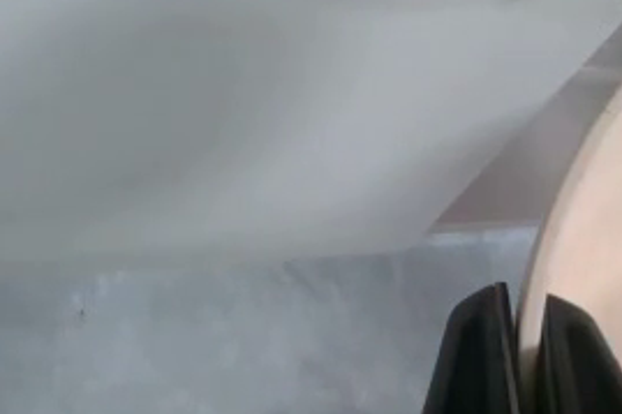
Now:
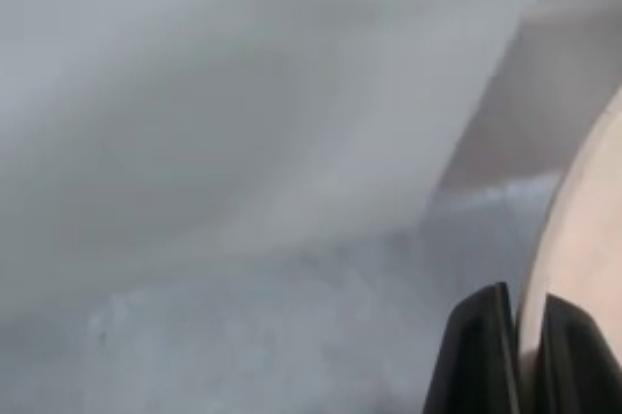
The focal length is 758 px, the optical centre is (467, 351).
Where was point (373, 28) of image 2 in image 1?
[469, 62]
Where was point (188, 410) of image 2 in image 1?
[156, 397]
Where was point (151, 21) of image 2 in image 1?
[309, 20]
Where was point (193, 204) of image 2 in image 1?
[239, 192]
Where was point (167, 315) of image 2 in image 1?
[150, 302]
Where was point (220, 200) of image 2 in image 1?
[263, 192]
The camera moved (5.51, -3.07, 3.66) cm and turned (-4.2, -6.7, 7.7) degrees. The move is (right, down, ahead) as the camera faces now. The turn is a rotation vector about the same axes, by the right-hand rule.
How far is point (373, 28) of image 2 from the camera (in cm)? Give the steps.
Match in image 1: (469, 62)
Lens distortion: small
Without the rotation = (469, 62) rotated by (4.2, 6.7, -7.7) degrees = (515, -8)
Shift in x = 515 - 373 = 142 px
Pixels from centre = 515 - 467 = 48 px
Depth = (focal length * move right - pixels from centre * move ahead) / shift = (758 * 5.51 - 48 * 3.66) / 142 = (4176.58 - 175.68) / 142 = 4000.9 / 142 = 28.2 cm
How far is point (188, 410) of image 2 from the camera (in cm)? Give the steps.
Match in image 1: (156, 397)
Lens distortion: small
Without the rotation = (156, 397) rotated by (4.2, 6.7, -7.7) degrees = (261, 374)
Shift in x = 261 - 188 = 73 px
Pixels from centre = 261 - 467 = -206 px
Depth = (focal length * move right - pixels from centre * move ahead) / shift = (758 * 5.51 - (-206) * 3.66) / 73 = (4176.58 - (-753.96)) / 73 = 4930.54 / 73 = 67.5 cm
